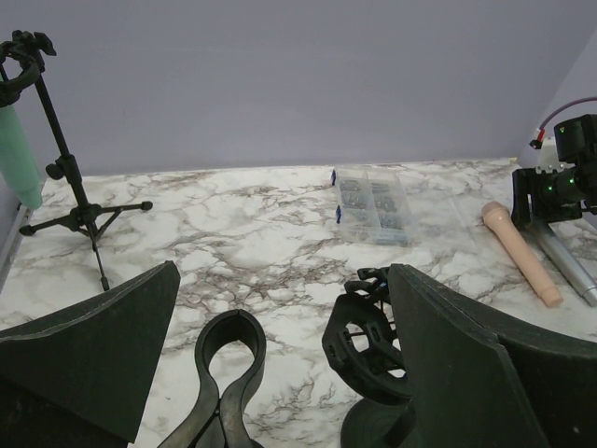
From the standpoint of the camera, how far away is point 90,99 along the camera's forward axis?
24.67 inches

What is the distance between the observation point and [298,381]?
0.458 m

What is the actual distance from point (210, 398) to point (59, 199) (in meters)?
0.607

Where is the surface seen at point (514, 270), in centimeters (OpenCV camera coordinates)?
(38.9, 7.6, 66.0)

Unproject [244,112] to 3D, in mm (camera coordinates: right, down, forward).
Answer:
(-111, -228, 718)

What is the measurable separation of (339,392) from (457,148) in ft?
2.358

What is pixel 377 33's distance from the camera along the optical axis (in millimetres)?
677

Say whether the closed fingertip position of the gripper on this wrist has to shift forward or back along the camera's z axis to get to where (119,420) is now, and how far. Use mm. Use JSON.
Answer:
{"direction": "back", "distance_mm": 49}

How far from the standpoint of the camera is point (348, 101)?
2.488 feet

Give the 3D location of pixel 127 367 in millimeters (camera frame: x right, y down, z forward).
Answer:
(-50, 40, 105)

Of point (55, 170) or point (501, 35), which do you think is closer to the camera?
point (55, 170)

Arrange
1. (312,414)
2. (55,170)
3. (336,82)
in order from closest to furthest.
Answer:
(312,414), (55,170), (336,82)

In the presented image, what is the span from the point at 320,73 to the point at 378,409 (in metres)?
0.584

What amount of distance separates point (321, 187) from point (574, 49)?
65.8 centimetres

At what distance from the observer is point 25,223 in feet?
1.988

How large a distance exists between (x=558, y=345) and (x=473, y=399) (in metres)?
0.022

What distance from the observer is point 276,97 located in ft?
2.342

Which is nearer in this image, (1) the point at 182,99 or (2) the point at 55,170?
(2) the point at 55,170

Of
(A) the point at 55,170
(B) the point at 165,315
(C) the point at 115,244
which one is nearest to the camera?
(B) the point at 165,315

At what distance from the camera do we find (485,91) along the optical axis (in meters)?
0.832

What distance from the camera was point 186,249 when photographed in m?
0.598

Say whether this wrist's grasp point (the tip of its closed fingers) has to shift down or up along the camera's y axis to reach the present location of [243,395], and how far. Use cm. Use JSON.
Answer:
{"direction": "down", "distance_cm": 7.9}

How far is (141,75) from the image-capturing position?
2.044ft

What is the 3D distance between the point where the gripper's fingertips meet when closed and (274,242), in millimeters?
489

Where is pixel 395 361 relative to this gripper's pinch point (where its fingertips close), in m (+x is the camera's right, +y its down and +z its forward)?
(0.071, 0.072, 0.100)

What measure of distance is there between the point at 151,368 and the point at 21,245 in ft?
1.922

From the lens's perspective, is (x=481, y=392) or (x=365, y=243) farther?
(x=365, y=243)
